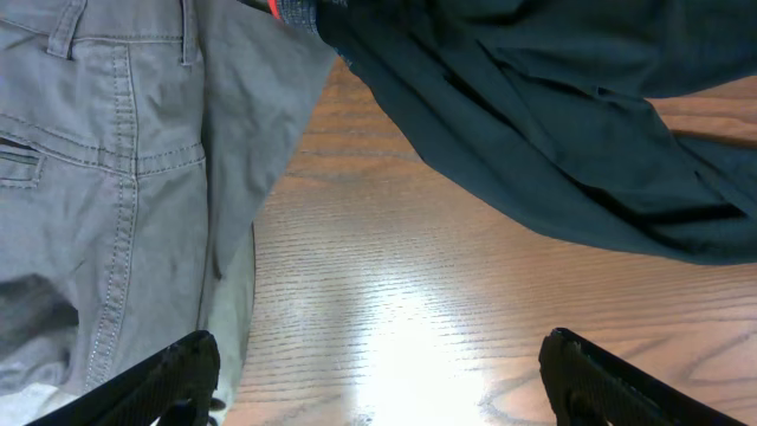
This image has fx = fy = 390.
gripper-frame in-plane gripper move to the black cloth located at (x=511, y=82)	right by 9.6 centimetres, up by 3.5 centimetres
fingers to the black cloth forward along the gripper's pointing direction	22.5 centimetres
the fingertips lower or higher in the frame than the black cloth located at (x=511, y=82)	lower
